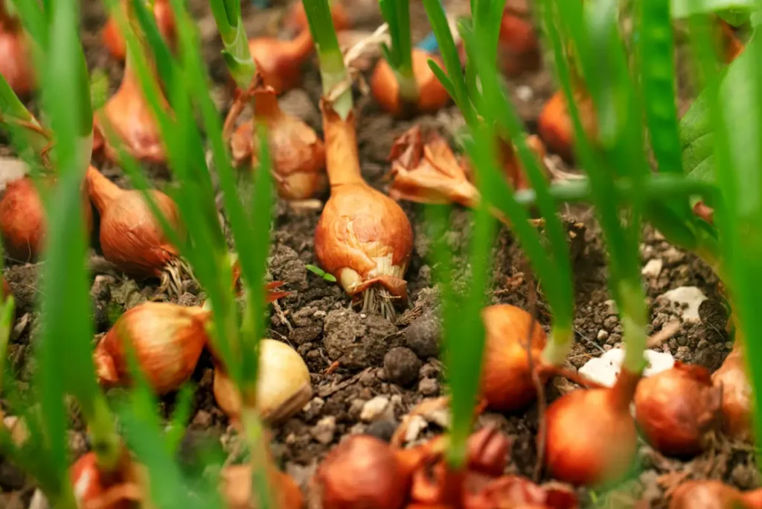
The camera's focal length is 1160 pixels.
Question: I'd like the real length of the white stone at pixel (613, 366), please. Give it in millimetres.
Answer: about 22 mm

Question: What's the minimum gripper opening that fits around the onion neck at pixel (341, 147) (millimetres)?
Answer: about 9 mm

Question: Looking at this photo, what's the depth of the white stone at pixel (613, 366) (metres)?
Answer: about 0.266 m

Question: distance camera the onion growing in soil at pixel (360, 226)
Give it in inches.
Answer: about 11.2 in

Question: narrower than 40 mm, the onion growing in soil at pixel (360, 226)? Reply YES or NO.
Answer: YES

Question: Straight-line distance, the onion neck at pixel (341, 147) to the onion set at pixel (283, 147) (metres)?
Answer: about 0.016 m

